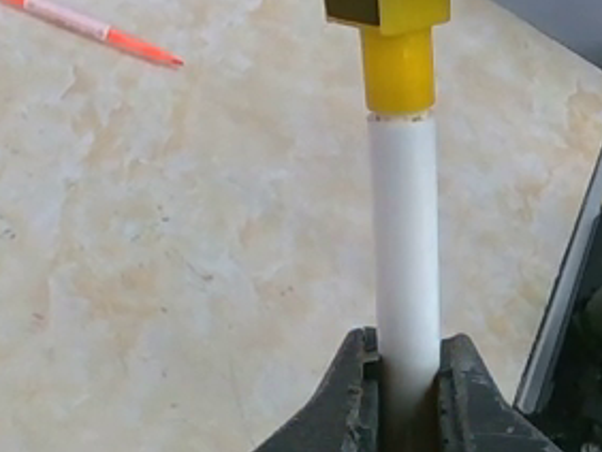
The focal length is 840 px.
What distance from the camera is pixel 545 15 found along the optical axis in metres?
0.693

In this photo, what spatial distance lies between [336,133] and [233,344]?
0.544 feet

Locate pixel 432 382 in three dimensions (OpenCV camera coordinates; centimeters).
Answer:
(1.9, 2.3, 12.1)

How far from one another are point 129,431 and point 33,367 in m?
0.052

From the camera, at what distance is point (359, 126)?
0.538 meters

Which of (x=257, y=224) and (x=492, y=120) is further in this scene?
(x=492, y=120)

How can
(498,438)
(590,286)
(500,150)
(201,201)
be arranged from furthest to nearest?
(500,150), (590,286), (201,201), (498,438)

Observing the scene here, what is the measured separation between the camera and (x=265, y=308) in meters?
0.445

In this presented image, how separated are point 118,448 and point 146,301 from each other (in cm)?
7.6

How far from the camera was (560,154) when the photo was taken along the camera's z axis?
0.583 m

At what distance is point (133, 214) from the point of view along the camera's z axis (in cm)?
45.3

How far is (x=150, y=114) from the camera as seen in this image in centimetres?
49.4

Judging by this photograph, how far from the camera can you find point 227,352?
42.4 centimetres

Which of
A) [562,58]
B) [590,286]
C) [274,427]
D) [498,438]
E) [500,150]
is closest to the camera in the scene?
[498,438]

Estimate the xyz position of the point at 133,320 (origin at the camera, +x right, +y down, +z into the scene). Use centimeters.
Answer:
(-8.1, 4.7, 42.0)

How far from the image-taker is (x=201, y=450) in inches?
15.47

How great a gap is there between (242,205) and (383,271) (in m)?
0.366

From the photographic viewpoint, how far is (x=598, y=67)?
28.21 inches

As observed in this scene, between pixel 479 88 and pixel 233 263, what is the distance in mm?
248

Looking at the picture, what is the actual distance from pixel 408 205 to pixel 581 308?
16.36 inches

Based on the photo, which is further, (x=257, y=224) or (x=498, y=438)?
(x=257, y=224)

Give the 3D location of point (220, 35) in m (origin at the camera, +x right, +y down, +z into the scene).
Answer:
(-0.050, -0.122, 0.546)

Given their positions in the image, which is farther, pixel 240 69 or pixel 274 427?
pixel 240 69
